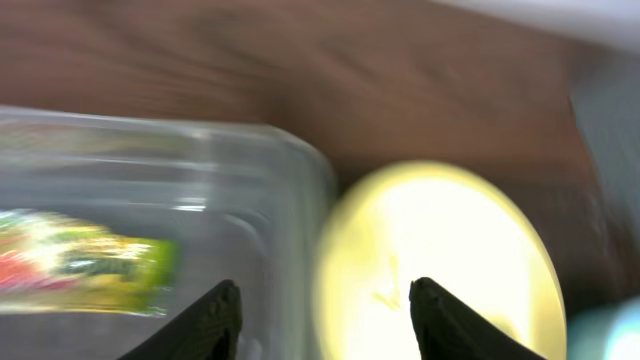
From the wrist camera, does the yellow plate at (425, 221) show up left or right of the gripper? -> right
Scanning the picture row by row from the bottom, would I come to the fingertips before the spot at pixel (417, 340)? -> no
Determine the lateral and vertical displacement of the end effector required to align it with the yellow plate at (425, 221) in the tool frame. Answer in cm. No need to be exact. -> right by 8, then down by 6
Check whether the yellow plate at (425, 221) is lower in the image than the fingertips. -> no
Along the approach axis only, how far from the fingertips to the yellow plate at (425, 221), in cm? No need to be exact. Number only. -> 14
